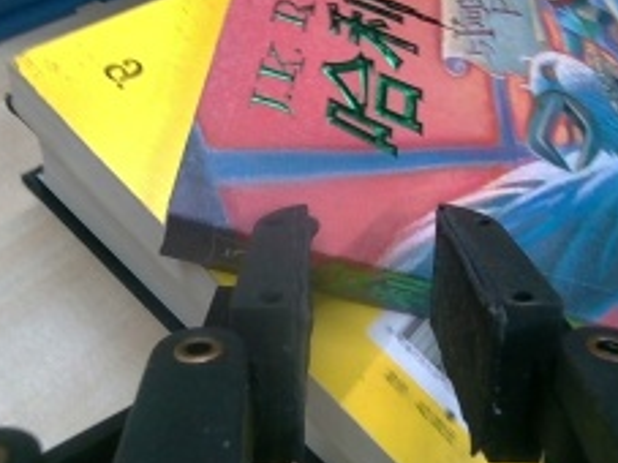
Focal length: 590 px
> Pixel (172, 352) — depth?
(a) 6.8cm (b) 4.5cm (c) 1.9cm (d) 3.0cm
(a)
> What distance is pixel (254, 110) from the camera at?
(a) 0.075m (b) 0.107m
(b)
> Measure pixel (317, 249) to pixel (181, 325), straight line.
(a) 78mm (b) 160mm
(a)
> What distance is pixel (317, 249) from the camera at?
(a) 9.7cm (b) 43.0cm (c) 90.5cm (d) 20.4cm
(a)
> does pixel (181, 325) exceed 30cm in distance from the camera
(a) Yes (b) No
(b)
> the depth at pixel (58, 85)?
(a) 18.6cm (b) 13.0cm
(b)
